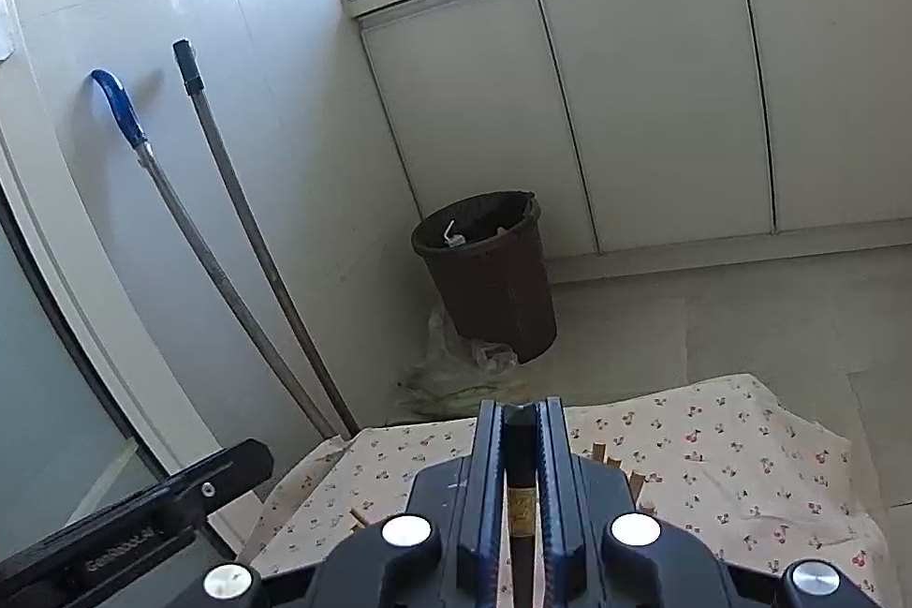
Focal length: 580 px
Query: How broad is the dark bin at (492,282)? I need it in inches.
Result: About 8.4 in across.
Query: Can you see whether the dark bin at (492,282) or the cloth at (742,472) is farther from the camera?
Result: That would be the dark bin.
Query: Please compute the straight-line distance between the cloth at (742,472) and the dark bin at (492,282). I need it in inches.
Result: It comes to 25.5 in.
